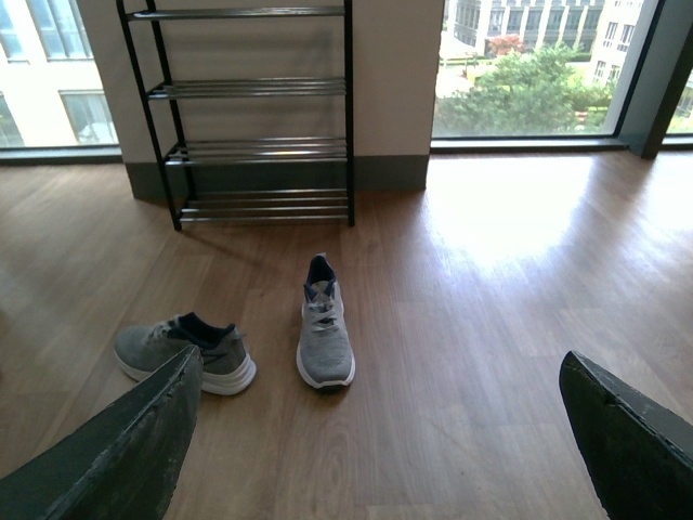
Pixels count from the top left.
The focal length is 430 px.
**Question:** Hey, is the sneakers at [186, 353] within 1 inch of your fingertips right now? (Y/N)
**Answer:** N

